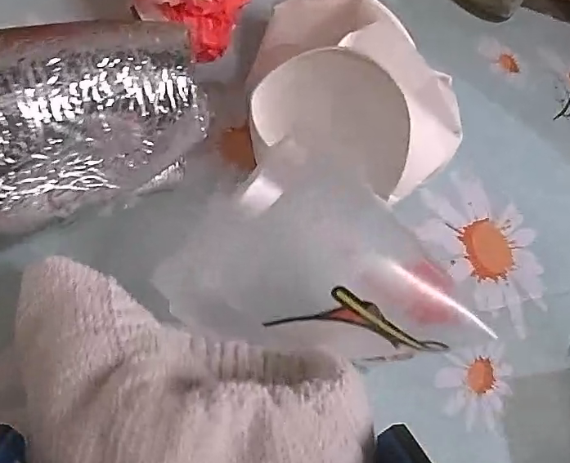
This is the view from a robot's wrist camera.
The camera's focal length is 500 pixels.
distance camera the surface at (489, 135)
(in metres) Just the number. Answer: 0.23
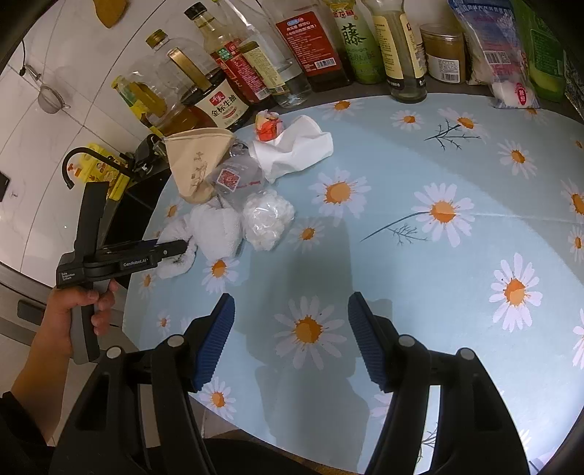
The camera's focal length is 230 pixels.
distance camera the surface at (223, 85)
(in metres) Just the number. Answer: 0.30
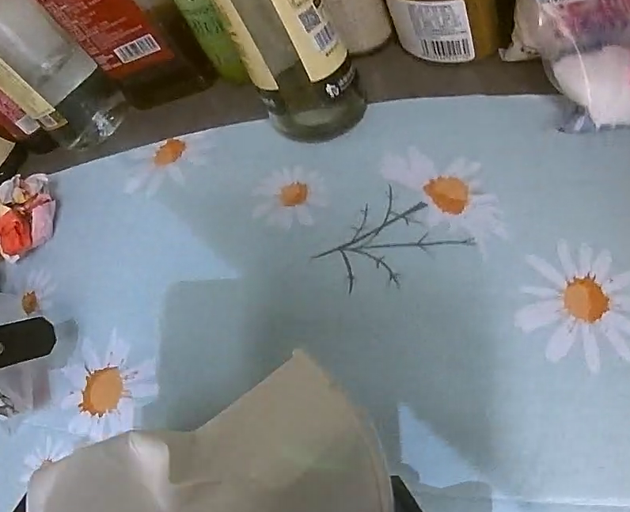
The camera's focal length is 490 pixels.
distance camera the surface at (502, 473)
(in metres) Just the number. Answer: 0.14
